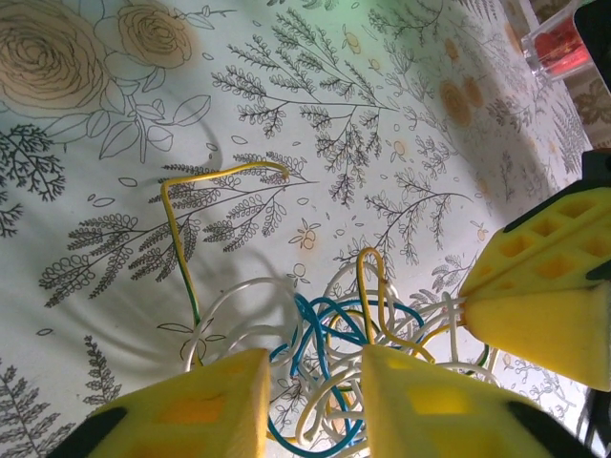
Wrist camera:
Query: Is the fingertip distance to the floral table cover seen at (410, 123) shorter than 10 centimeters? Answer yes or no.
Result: No.
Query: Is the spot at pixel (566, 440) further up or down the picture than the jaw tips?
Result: Down.
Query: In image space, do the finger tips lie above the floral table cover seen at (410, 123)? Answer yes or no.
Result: No.
